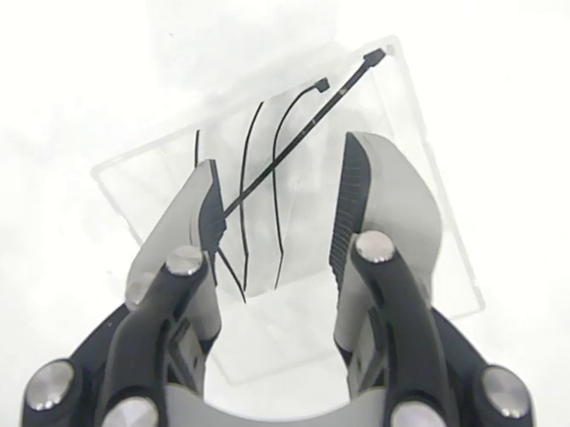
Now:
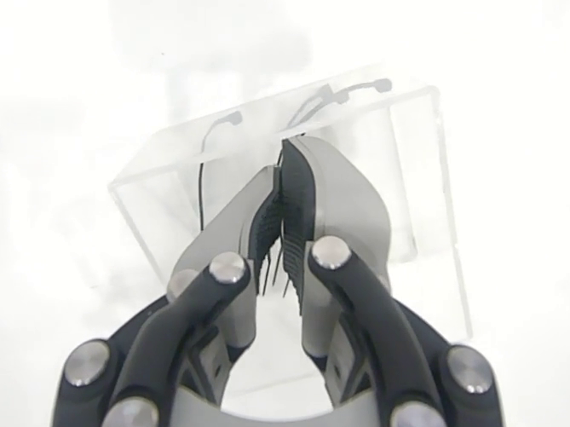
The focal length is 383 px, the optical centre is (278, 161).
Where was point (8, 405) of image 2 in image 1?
hidden
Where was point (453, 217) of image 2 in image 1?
[468, 202]
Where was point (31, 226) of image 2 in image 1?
[48, 211]
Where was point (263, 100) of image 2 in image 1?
[265, 81]
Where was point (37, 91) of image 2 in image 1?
[52, 78]
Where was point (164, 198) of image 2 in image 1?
[172, 182]
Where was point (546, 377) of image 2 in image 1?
out of view
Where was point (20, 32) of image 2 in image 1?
[36, 21]
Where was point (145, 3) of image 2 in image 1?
out of view
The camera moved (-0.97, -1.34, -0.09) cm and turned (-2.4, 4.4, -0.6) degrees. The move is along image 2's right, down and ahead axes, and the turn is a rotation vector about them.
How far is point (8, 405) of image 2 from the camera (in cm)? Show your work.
In image 1: hidden, so can't triangulate
Depth by eye ≈ 20.2 cm
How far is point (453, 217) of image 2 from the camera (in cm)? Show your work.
In image 1: (468, 202)
Lens distortion: small
Corrected for the turn = (468, 202) rotated by (2.4, -4.4, 0.6) degrees = (432, 186)
Parallax in y = 186 - 217 = -31 px
Pixels from centre = 186 - 161 = 25 px
Depth = (focal length · move down - pixels from centre · move ahead) / parallax = (383 · (-1.34) - 25 · (-0.09)) / (-31) = (-513.22 - (-2.25)) / (-31) = -510.97 / (-31) = 16.5 cm
